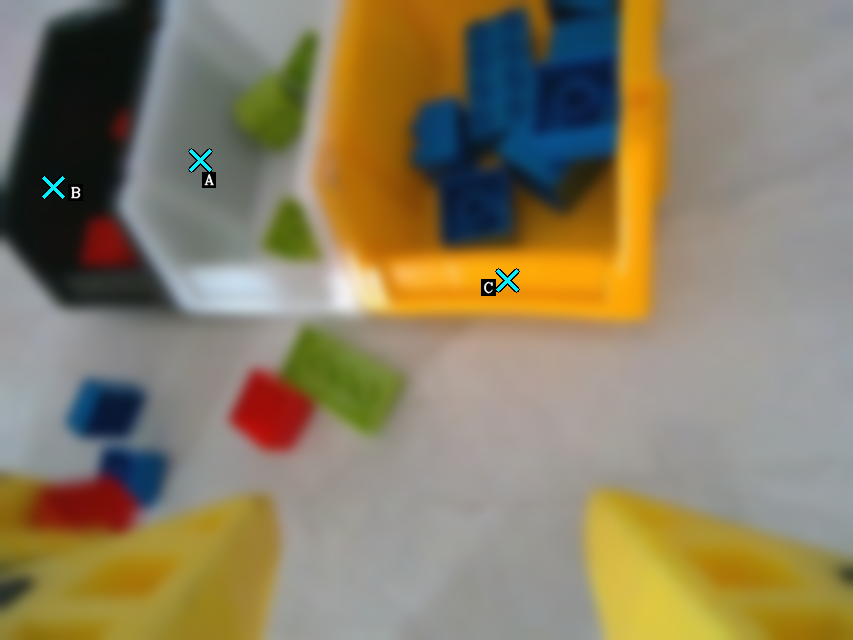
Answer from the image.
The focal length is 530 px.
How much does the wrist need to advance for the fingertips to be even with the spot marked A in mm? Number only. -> 230
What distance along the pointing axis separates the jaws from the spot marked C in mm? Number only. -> 122
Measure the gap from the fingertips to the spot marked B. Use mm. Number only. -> 360
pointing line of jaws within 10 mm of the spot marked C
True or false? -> false
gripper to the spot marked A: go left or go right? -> left
